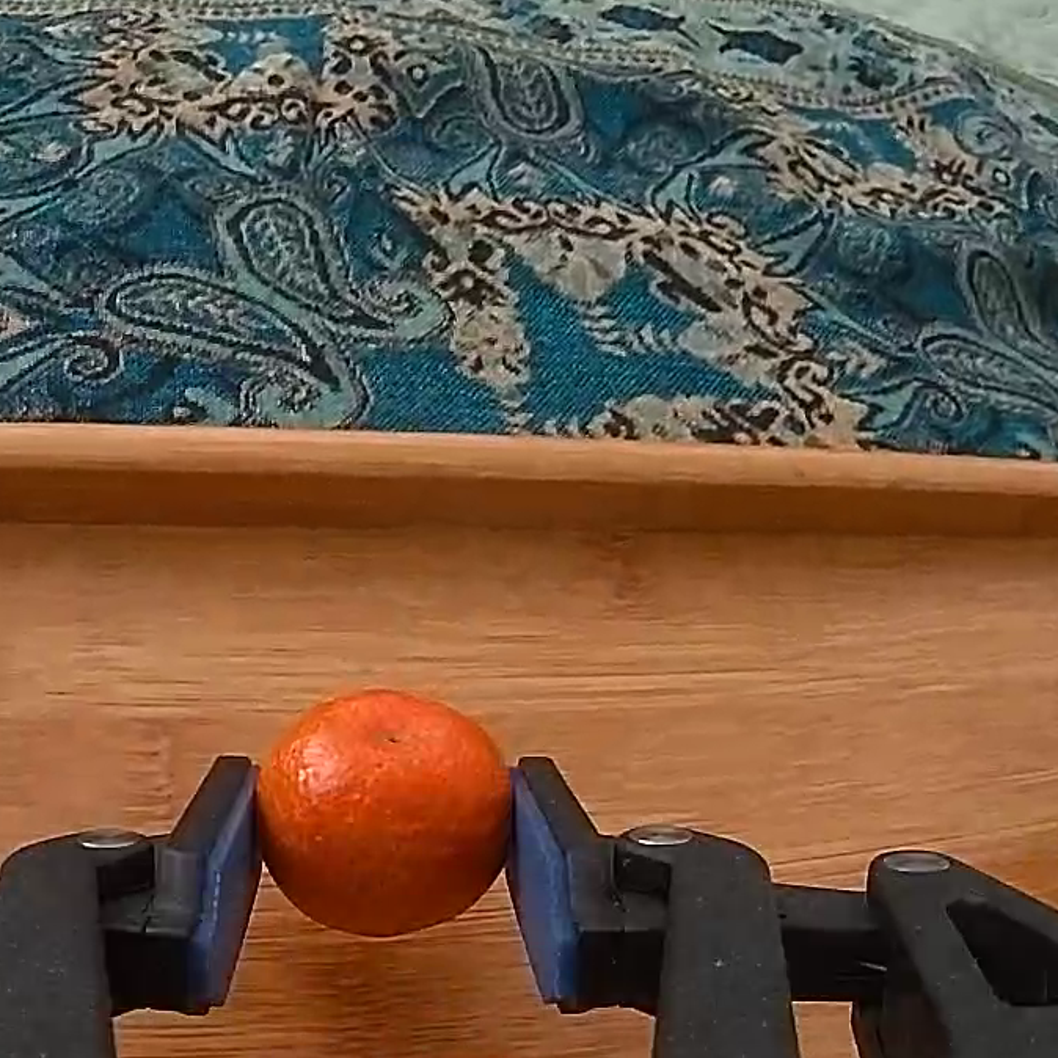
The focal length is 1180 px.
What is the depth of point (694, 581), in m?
0.24
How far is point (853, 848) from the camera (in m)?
0.20
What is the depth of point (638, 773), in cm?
20.5
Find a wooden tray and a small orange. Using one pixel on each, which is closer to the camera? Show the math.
Wooden tray: pixel (509, 473), depth ≈ 22.7 cm
Small orange: pixel (383, 810), depth ≈ 13.5 cm
Depths: 13.5 < 22.7
Answer: small orange
